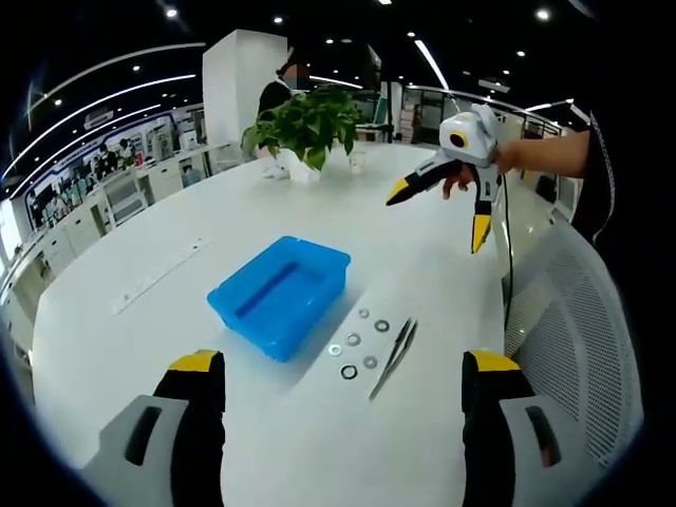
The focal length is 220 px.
What's the front-to-back distance from the white power strip at column 160, row 277 to the potted plant at column 307, row 127, relative to the camera?
a. 232 millimetres b. 106 millimetres
-> a.
Find the real distance, not the image one, between the surface at column 490, row 162 and the blue plastic container at column 280, row 295.
a. 548 millimetres b. 358 millimetres
-> b.
From where the camera stands, is the surface at column 398, row 425 or the blue plastic container at column 280, row 295 closer?
a. the surface at column 398, row 425 b. the blue plastic container at column 280, row 295
-> a.
The surface at column 200, row 274 is how far from the camera?
a. 684 millimetres b. 348 millimetres c. 177 millimetres d. 1348 millimetres
-> b.
